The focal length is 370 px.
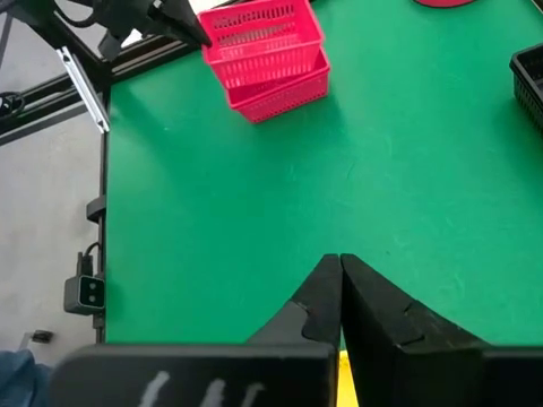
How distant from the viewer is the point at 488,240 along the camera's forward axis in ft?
1.259

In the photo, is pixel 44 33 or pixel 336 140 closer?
pixel 336 140

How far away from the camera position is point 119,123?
67.6 cm

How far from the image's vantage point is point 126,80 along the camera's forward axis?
725mm

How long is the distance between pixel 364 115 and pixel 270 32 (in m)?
0.203

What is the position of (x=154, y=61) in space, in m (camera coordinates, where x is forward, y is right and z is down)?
(0.704, -0.218, -0.266)

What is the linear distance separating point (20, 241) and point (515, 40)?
7.159 feet

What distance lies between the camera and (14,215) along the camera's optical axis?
6.635 feet

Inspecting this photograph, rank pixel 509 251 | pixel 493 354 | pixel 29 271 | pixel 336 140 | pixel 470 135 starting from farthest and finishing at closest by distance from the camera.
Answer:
1. pixel 29 271
2. pixel 336 140
3. pixel 470 135
4. pixel 509 251
5. pixel 493 354

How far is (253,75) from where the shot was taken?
0.508 metres

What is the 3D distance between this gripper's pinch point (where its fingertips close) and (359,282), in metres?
0.025

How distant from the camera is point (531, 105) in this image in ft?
1.300

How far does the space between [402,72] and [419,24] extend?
0.096m

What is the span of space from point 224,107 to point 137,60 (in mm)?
243

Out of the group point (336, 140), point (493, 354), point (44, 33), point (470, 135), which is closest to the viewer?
point (493, 354)

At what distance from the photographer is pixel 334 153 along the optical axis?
0.498 m

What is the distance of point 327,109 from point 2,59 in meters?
3.138

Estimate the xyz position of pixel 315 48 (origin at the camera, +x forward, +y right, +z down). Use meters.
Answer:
(0.489, 0.059, -0.209)

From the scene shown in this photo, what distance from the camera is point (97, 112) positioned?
2.234 ft

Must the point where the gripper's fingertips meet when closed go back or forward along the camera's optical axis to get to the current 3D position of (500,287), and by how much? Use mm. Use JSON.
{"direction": "forward", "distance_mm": 254}

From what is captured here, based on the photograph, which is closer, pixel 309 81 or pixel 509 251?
pixel 509 251

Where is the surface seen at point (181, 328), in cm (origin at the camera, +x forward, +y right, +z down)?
(47.0, -11.2, 15.8)

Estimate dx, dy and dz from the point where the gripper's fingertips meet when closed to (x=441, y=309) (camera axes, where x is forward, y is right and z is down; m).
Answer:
(0.265, 0.161, 0.093)

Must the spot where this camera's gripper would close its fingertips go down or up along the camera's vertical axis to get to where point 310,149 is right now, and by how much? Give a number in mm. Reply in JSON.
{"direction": "up", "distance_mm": 95}

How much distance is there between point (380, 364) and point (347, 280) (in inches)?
0.87

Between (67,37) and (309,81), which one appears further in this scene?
(67,37)

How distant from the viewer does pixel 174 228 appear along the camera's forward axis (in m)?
0.538
